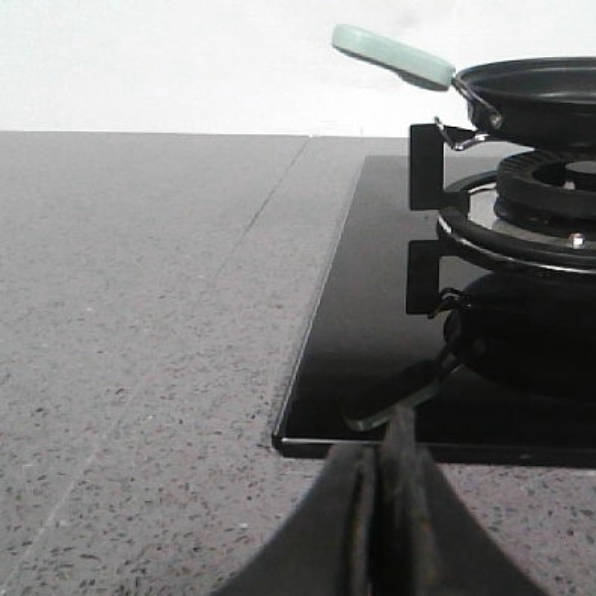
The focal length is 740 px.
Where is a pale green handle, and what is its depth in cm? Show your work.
Pixel: (390, 56)
Endpoints: (332, 33), (451, 81)
Span in pixels = sqrt((451 - 332)^2 + (81 - 33)^2) = 128 px
True span ≈ 6.4 cm
Distance from the camera = focal length * true span / span in pixels = 740 * 6.4 / 128 = 37.0 cm
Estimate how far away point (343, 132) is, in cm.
71.2
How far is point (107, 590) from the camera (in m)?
0.196
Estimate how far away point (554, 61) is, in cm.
48.9
